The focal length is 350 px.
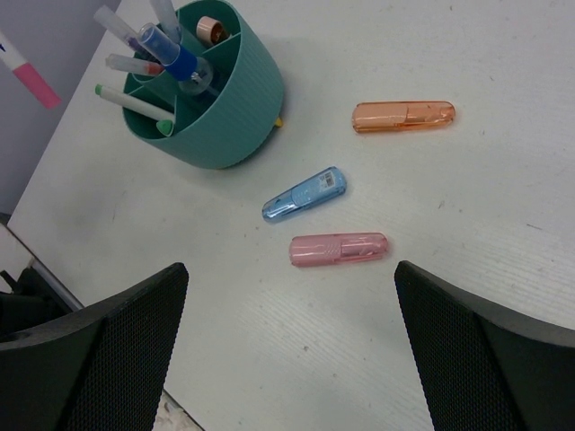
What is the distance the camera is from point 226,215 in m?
0.37

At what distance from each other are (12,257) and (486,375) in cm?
67.7

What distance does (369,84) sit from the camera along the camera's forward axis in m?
0.33

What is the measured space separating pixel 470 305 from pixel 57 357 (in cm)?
9.6

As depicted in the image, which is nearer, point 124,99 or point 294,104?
point 124,99

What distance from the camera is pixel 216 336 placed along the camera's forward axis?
34.0 centimetres

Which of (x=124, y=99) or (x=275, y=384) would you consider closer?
(x=275, y=384)

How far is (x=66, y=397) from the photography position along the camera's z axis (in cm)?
7.1

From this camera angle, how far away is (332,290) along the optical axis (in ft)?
0.98

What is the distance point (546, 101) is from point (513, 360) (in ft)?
0.87

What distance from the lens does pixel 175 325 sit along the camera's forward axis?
0.439ft

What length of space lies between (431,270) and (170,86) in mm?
262

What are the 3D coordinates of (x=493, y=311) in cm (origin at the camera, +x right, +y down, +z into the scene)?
(5.1, 2.3, 9.0)

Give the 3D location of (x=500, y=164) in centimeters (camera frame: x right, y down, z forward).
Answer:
(15.5, -4.2, 26.2)

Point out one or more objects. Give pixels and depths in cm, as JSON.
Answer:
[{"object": "orange marker", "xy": [403, 115], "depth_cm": 29.6}, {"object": "pink marker", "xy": [339, 249], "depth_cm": 29.2}, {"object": "blue-capped bottle", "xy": [180, 61], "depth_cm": 26.3}]

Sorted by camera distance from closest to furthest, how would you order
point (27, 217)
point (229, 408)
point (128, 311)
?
point (128, 311) → point (229, 408) → point (27, 217)

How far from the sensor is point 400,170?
0.30 m

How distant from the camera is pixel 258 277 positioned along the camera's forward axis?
336 millimetres
